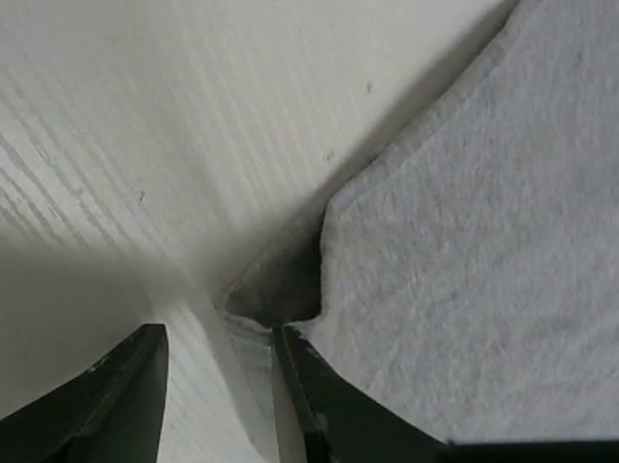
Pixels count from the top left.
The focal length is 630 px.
Operator: Checking: how far is pixel x=154, y=415 from my camera right now? No need to be exact. Don't use digits.
Robot: One hundred thirty-seven millimetres
Operator: Checking: how far is pixel x=277, y=88 from my camera right now? No need to be exact. Don't use digits.
Robot: One hundred sixty-seven millimetres
Operator: Checking: how far is pixel x=378, y=199 from my camera right now? No need to be exact. Don't use digits.
Robot: Two hundred two millimetres
